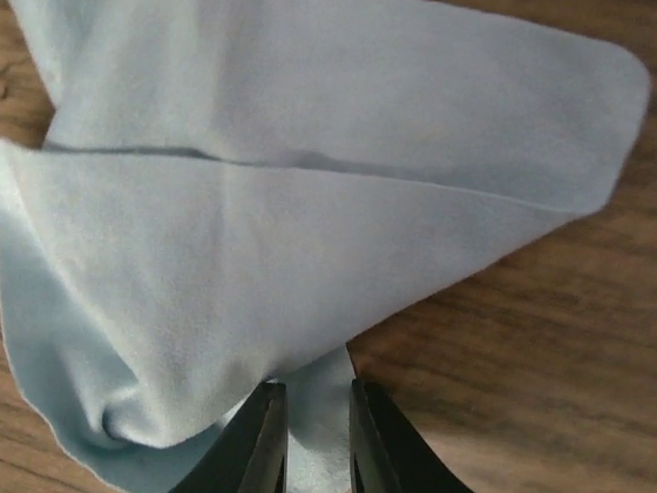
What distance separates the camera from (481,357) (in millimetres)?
89

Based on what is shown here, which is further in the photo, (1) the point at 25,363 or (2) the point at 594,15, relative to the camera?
(1) the point at 25,363

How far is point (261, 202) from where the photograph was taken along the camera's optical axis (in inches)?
3.09

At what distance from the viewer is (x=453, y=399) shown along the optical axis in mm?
93

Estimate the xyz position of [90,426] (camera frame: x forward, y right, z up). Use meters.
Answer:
(0.091, -0.048, -0.037)

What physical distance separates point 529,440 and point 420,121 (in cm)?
6.7

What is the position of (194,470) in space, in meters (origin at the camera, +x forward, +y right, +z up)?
(0.060, -0.018, -0.030)

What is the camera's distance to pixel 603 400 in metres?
0.09

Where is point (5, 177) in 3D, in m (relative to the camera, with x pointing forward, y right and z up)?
(0.083, -0.061, 0.013)

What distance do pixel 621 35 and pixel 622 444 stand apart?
2.90 inches

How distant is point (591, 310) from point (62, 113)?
0.10 metres

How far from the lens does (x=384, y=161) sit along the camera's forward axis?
7.7 cm

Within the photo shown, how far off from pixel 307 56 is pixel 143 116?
0.03m

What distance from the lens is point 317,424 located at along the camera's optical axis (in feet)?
0.31

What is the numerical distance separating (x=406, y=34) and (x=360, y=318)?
0.157ft

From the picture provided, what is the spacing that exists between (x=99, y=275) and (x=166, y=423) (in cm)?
3.1

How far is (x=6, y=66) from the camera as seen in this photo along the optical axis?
0.09 metres

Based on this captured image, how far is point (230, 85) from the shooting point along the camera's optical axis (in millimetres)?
72

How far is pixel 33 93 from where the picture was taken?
0.09 metres
